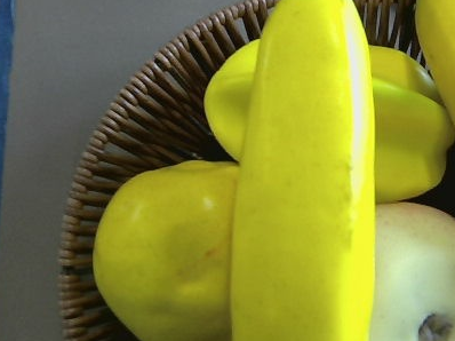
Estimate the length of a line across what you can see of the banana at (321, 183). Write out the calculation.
True size ≈ 3.9 cm
Edge pixels: (239, 183), (373, 183)
Size in the image = 373 - 239 = 134 px
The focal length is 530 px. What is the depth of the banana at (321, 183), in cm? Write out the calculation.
Depth = focal length · true size / size in the image = 530 · 3.9 / 134 = 15.4 cm
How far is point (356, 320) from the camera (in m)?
0.141
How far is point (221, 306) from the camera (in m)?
0.168
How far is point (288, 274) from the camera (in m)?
0.143
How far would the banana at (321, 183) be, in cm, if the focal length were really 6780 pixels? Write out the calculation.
Depth = focal length · true size / size in the image = 6780 · 3.9 / 134 = 197.3 cm
